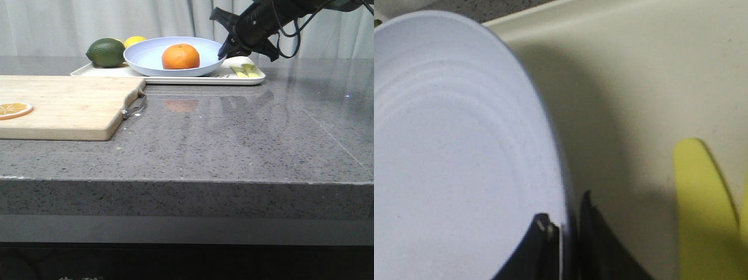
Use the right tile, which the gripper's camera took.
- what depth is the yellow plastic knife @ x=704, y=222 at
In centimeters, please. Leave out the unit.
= 13
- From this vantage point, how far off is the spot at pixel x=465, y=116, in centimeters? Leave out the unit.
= 18
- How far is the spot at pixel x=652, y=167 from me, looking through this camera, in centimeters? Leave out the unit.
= 15
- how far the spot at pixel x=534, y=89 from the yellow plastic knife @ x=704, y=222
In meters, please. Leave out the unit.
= 0.07
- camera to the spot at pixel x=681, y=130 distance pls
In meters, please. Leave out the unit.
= 0.15
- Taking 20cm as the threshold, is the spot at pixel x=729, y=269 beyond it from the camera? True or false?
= false
